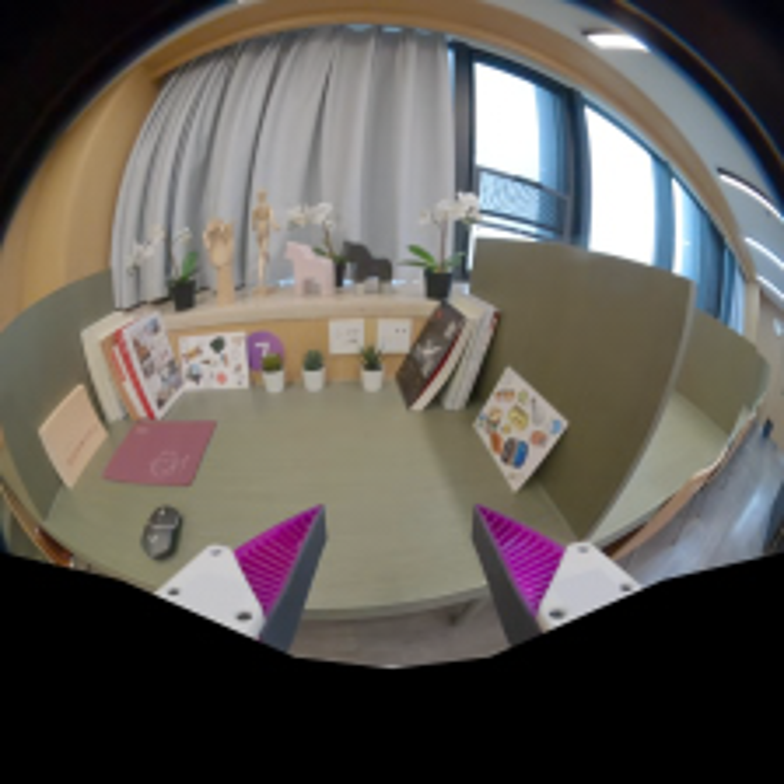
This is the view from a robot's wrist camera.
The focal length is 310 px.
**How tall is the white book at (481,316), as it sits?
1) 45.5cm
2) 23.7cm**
2) 23.7cm

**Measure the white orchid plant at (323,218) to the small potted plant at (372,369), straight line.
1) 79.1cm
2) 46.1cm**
2) 46.1cm

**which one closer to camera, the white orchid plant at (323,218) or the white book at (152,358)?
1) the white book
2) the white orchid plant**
1) the white book

